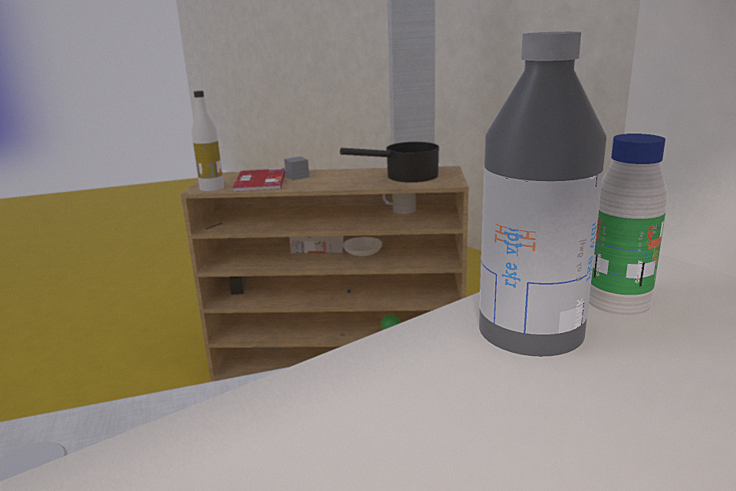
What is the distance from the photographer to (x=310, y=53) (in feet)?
12.155

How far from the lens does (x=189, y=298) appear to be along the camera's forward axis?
271.2cm

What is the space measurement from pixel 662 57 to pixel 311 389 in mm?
356

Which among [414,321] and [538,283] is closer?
[538,283]

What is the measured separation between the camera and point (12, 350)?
2331 millimetres

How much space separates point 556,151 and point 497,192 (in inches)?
1.60

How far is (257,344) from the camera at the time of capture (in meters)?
2.023

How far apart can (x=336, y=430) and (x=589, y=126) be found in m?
0.205

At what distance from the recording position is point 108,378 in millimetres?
2123

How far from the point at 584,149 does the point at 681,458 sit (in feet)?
0.507

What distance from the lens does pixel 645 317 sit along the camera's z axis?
0.391 m

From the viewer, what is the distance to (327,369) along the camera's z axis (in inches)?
13.70

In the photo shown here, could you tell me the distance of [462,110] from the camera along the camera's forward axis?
9.652ft

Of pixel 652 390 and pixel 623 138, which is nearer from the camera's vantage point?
pixel 652 390

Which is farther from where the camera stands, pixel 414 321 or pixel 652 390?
pixel 414 321

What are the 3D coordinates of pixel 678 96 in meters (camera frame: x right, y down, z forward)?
(0.233, -0.112, 0.443)

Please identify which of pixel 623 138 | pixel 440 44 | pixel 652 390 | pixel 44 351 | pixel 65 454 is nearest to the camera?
pixel 652 390

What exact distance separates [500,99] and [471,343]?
2565mm

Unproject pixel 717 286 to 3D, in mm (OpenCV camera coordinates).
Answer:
(252, 30, 428)

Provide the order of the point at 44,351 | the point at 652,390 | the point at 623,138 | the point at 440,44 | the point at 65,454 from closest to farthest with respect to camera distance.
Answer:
the point at 652,390 → the point at 623,138 → the point at 65,454 → the point at 44,351 → the point at 440,44

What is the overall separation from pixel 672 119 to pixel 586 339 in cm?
20.0

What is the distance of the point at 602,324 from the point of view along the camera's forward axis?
384 millimetres

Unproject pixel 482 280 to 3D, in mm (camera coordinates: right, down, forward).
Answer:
(71, 22, 366)
